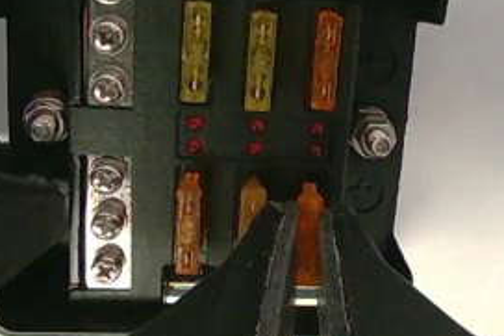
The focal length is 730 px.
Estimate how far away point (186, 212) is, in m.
0.151
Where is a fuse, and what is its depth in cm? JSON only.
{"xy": [264, 23], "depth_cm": 14.1}
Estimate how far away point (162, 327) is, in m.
0.083
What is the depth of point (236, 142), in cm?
15.0
